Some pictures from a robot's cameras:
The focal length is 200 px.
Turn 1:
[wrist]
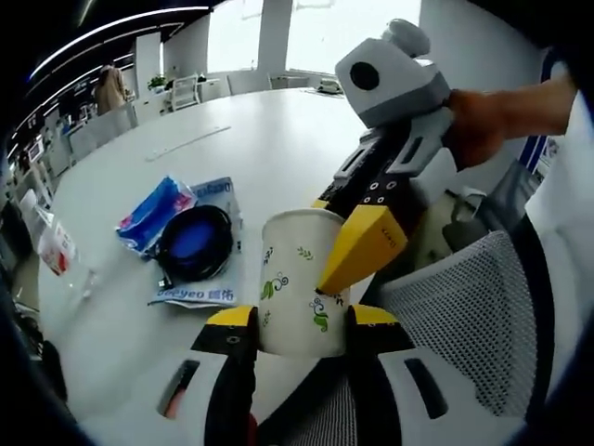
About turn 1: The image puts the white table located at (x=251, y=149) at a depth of 44 cm.
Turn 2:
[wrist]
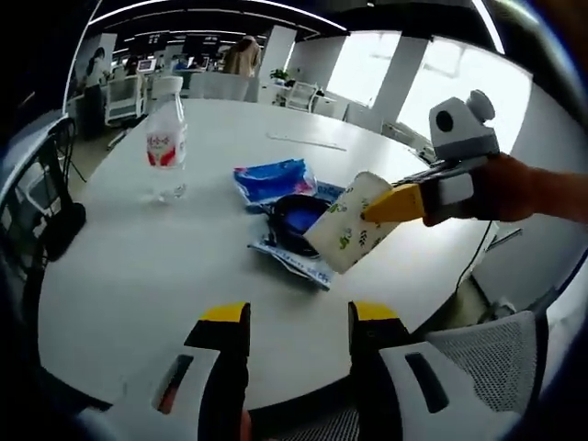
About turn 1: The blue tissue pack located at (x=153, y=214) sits 22 cm from the camera.
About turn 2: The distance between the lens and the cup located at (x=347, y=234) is 15 cm.
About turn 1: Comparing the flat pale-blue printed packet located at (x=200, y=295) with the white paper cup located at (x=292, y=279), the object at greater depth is the flat pale-blue printed packet.
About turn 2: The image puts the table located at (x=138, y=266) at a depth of 15 cm.
